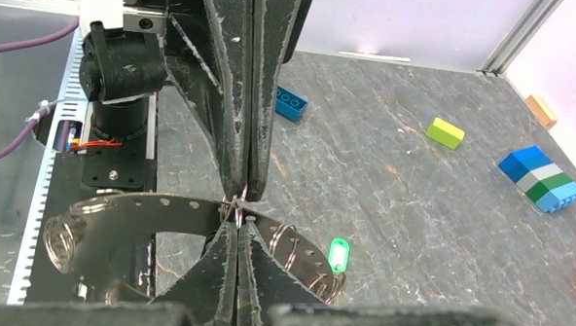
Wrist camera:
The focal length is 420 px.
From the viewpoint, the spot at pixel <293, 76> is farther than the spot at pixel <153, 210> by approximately 56 centimeters.
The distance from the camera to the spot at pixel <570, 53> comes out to 83 centimeters.
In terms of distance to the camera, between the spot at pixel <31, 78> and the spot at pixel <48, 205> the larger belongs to the spot at pixel <31, 78>.
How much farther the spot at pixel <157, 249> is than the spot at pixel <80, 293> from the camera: 6 centimeters.
